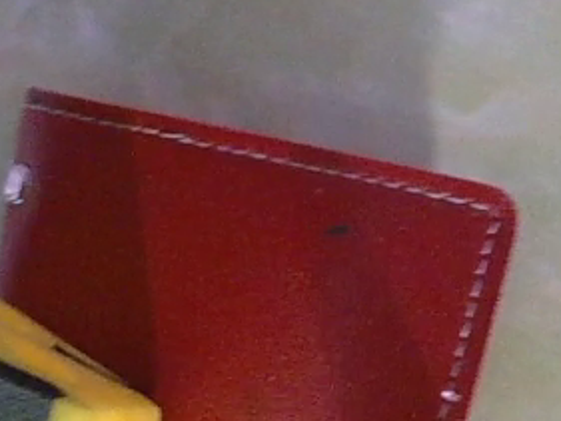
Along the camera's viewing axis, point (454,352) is 10.7 cm out.
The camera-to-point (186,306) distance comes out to 11.9 cm.
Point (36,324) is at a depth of 12.4 cm.
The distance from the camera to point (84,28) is 14.2 cm.
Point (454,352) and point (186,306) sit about 4.1 cm from each other.
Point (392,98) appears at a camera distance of 12.5 cm.
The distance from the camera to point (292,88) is 13.0 cm.
